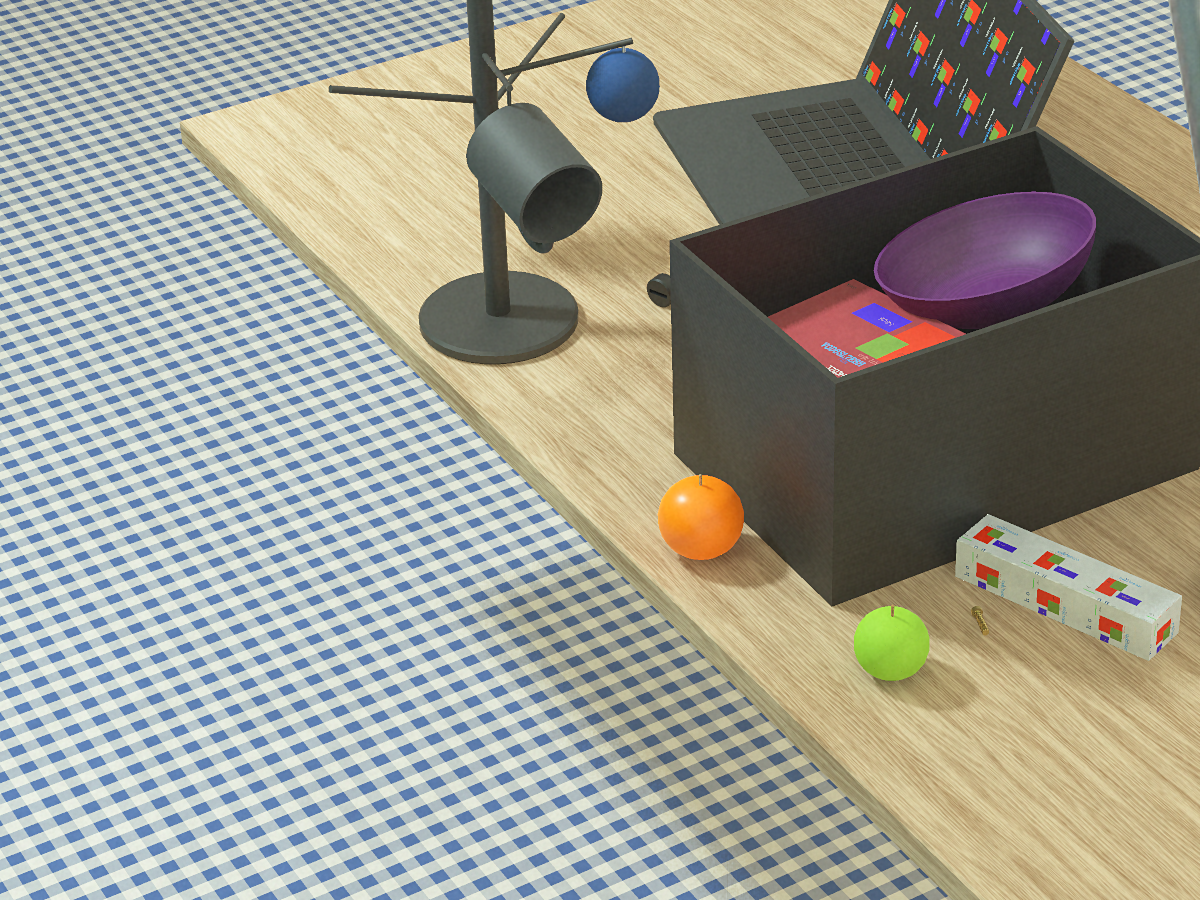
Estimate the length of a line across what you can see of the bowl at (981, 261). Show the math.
True size: about 19.3 cm
Endpoints: (887, 294), (1095, 223)
Size in the image = sqrt((1095 - 887)^2 + (294 - 223)^2) = 220 px
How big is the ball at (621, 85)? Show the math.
True size: about 6.5 cm
Endpoints: (586, 85), (659, 85)
Size in the image = 659 - 586 = 73 px
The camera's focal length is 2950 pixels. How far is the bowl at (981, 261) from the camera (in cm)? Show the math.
Distance from the camera = focal length * true size / size in the image = 2950 * 19.3 / 220 = 258.8 cm
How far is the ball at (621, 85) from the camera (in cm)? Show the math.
Distance from the camera = focal length * true size / size in the image = 2950 * 6.5 / 73 = 262.7 cm
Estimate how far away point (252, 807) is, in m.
3.45
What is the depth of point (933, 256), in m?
2.59
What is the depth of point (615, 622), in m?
3.71
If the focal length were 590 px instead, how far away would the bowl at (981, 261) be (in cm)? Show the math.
Distance from the camera = focal length * true size / size in the image = 590 * 19.3 / 220 = 51.8 cm
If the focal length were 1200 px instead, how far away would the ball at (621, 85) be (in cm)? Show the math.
Distance from the camera = focal length * true size / size in the image = 1200 * 6.5 / 73 = 106.8 cm
